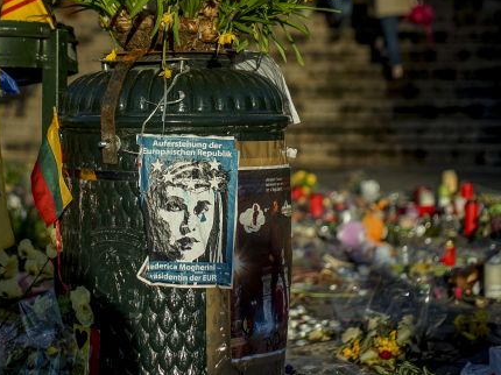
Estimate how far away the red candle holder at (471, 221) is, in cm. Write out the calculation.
Opposite edges: (472, 198), (469, 239)
Actual span ≈ 28.4 cm
Span in pixels = sqrt((472 - 469)^2 + (239 - 198)^2) = 41 px
Focal length ≈ 1570 px
Distance = focal length * actual span / span in pixels = 1570 * 28.4 / 41 = 1087.5 cm
